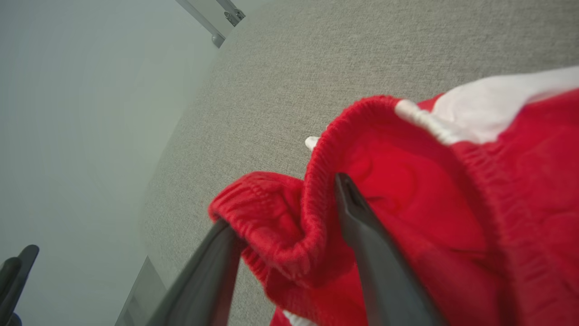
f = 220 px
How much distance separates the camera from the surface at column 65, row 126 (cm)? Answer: Looks like 49.3 cm.
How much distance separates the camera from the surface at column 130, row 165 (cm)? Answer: Looks like 56.8 cm.
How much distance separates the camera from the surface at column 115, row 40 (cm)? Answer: Looks like 55.2 cm.
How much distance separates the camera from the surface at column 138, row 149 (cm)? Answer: Looks like 57.8 cm.
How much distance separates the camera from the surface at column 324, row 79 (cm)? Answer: Looks like 21.7 cm.
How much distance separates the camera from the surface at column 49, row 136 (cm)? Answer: Looks like 46.5 cm.
